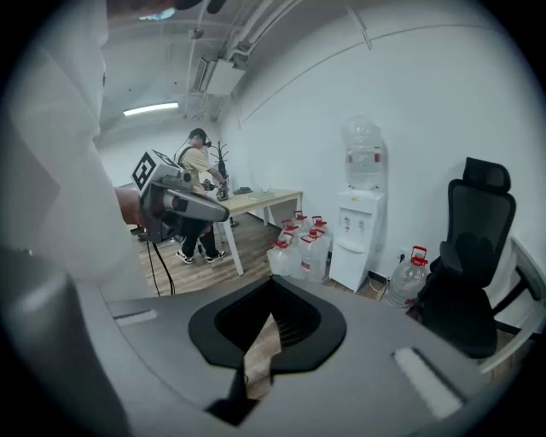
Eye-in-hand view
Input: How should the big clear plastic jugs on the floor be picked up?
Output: Lift each one by the handle at its top and keep it upright.
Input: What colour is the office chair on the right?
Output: The office chair is black.
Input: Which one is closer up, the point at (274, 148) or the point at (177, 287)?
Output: The point at (177, 287)
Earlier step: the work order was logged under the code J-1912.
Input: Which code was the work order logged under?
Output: The work order was logged under J-1912.
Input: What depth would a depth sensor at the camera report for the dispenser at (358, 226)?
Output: 83 cm
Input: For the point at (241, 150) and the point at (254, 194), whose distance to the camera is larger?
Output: The point at (241, 150)
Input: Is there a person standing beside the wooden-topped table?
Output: Yes, someone is standing next to the table.
